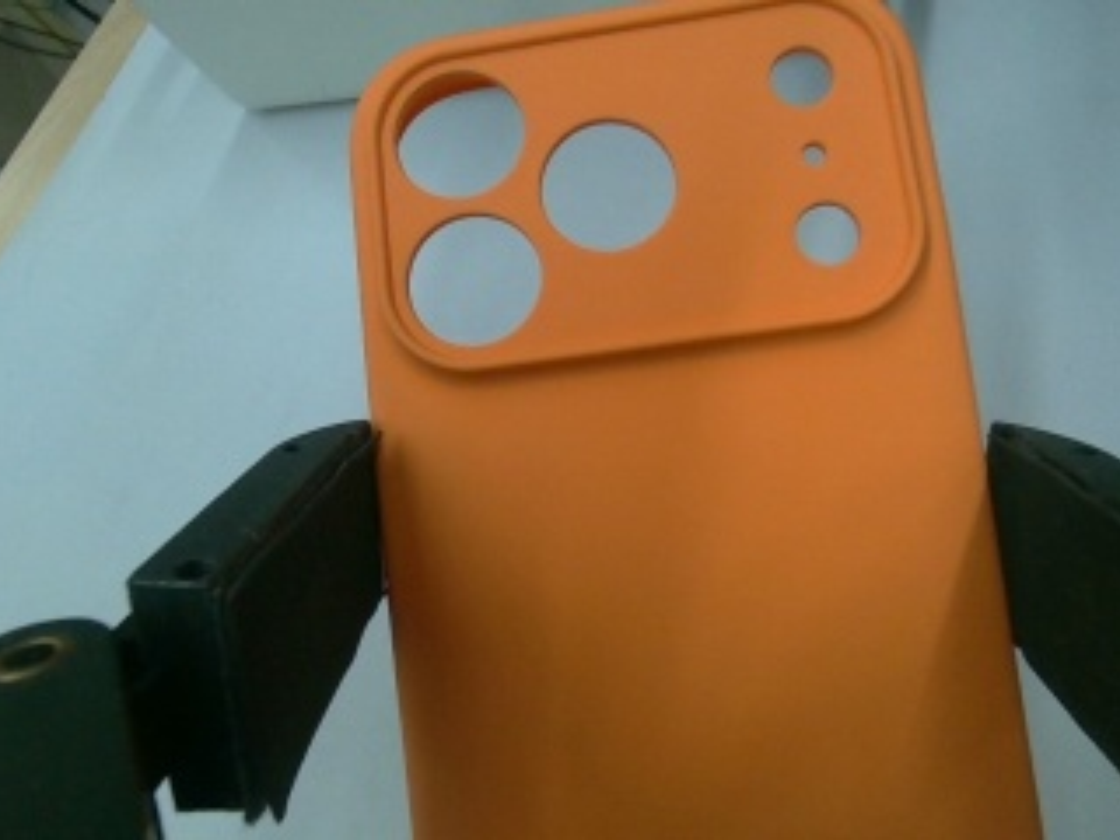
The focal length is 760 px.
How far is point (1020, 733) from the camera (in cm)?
8.2
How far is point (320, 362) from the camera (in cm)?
26.4
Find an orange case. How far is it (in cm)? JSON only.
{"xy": [701, 610], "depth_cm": 8.4}
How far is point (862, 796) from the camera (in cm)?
8.1
